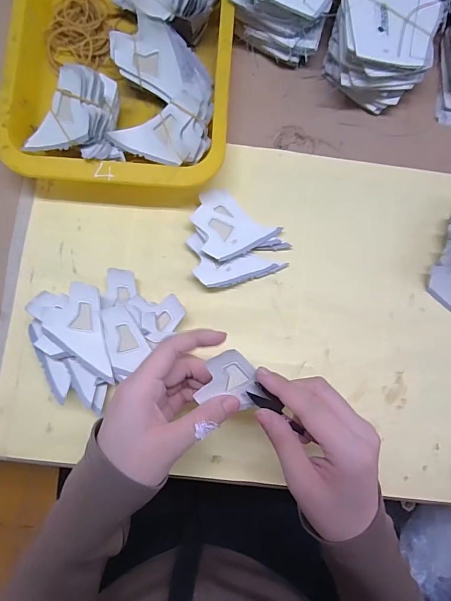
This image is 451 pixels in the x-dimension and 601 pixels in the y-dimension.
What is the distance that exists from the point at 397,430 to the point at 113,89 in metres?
0.401

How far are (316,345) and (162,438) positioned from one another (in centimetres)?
17.2

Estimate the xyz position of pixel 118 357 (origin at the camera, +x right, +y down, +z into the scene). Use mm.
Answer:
(-92, 49, 325)

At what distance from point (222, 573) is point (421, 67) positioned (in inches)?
20.45

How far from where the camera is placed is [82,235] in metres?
0.362

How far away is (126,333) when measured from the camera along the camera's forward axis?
0.326 metres

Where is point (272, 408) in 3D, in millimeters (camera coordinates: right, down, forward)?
(34, 78, 270)

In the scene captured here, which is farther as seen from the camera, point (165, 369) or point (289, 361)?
point (289, 361)

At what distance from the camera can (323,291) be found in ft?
1.185

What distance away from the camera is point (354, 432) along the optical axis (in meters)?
0.243

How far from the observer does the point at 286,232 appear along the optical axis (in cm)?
36.6

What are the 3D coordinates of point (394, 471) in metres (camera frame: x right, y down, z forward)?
(0.151, 0.154, 0.328)

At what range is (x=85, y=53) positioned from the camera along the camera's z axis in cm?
38.2

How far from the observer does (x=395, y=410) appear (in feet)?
1.121

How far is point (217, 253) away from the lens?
13.55 inches

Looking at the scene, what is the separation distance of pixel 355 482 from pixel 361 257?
21.6 centimetres

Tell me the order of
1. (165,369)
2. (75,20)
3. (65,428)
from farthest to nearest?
(75,20) > (65,428) > (165,369)

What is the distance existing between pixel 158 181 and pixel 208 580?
379mm

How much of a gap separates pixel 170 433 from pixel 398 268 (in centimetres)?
26.8

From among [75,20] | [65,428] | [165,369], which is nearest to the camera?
[165,369]

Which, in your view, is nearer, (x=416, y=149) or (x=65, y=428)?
(x=65, y=428)

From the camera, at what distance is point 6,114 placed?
1.109ft

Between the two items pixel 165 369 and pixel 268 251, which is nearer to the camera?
pixel 165 369
